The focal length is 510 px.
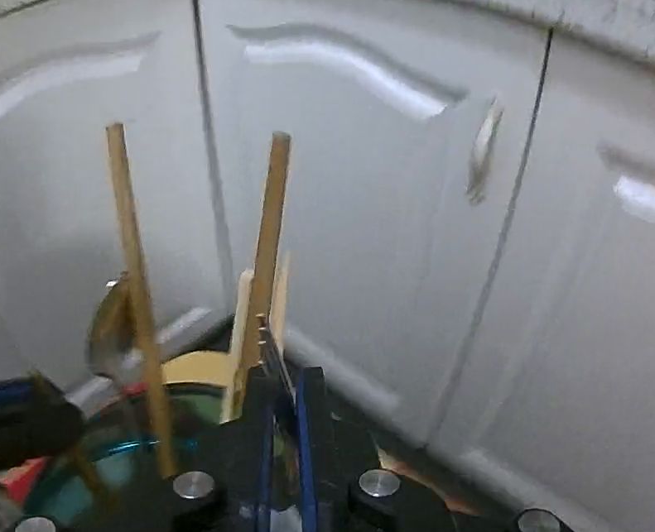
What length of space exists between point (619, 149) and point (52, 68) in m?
0.58

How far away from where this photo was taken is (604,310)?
1.481 ft

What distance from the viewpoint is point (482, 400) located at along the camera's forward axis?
64.4 centimetres

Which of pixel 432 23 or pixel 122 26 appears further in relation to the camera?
pixel 122 26

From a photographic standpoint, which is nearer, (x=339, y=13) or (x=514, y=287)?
(x=339, y=13)

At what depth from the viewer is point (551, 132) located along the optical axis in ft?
1.32

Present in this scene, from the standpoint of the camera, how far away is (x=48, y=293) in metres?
0.63

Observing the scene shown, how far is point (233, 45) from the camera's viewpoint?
59.9 cm

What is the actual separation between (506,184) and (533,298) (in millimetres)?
129

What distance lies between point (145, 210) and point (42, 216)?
168mm

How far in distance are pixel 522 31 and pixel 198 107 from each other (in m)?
0.48

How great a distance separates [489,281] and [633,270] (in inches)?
6.62

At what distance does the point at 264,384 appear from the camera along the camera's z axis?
0.11 metres

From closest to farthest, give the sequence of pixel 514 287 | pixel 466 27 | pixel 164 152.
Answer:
pixel 466 27 → pixel 514 287 → pixel 164 152

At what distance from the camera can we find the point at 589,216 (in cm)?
41.7

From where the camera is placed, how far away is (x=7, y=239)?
0.54 meters

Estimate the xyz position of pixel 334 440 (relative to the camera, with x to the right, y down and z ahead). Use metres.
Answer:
(0.002, 0.034, 0.096)

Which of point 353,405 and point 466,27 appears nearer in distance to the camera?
point 466,27

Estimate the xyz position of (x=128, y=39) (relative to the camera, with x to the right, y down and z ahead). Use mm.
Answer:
(-239, -279, 547)

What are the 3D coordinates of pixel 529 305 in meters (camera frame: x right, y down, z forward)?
(0.216, 0.043, 0.515)

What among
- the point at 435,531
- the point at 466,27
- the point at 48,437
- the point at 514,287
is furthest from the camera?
the point at 514,287

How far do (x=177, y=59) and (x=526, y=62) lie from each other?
1.487 ft

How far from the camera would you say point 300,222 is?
71.0 centimetres
